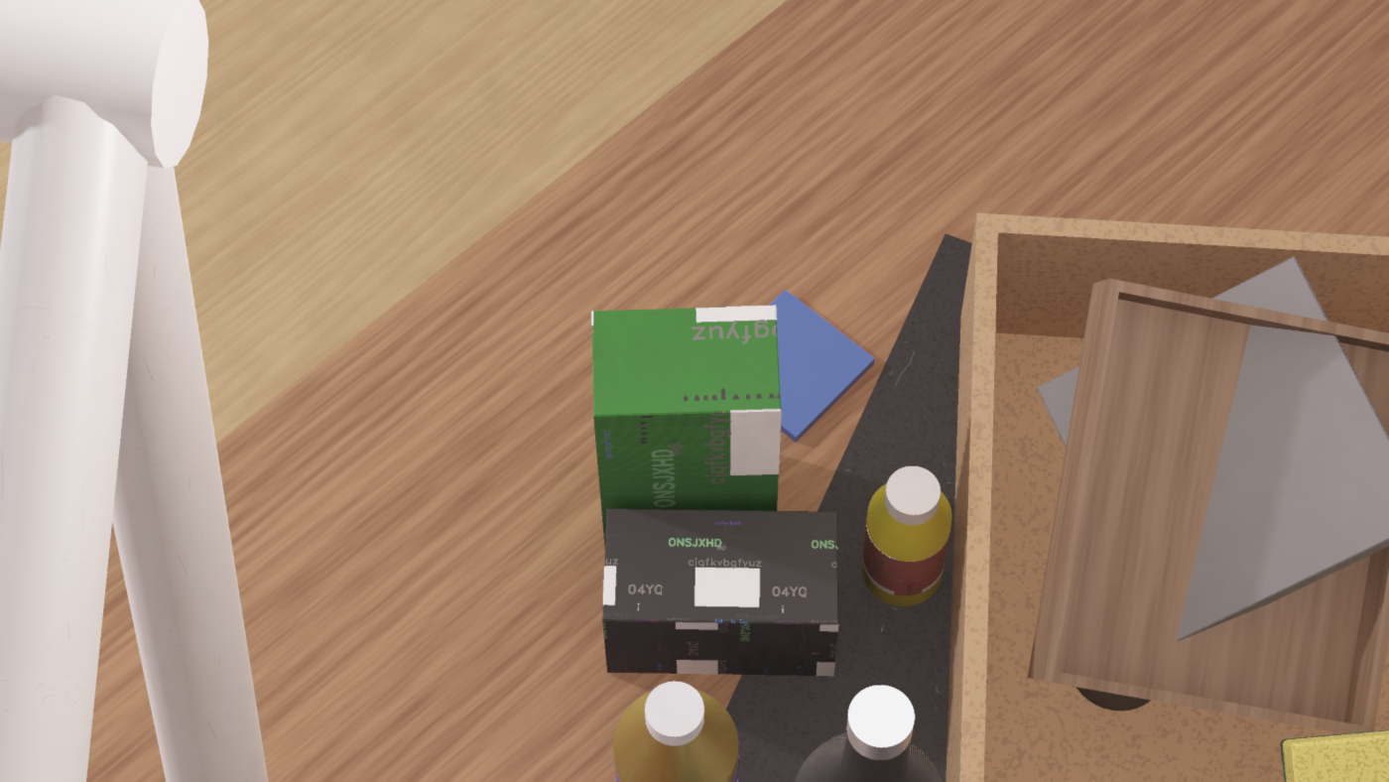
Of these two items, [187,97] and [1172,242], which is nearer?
[187,97]

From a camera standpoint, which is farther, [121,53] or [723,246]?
[723,246]

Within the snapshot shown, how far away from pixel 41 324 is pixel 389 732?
665mm

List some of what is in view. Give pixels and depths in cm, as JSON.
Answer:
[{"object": "bottle", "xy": [676, 738], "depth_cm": 140.5}]

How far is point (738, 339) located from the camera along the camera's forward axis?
149.9cm

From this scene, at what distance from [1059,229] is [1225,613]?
0.248 m

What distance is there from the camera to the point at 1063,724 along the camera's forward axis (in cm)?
157.8

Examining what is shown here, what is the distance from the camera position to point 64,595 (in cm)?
93.9

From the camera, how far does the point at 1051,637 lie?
1462 millimetres

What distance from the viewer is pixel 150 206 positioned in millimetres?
1035

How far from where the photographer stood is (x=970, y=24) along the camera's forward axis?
181.2cm

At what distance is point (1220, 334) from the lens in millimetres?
1513

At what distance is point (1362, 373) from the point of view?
152.3 cm

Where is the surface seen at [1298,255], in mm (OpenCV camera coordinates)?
(347, -78, 1594)

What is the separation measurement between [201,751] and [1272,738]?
62.2cm

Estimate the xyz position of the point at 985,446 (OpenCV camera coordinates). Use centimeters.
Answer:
(16.1, 3.0, 153.1)

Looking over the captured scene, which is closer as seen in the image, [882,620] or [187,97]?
[187,97]

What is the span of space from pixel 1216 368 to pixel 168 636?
23.68 inches
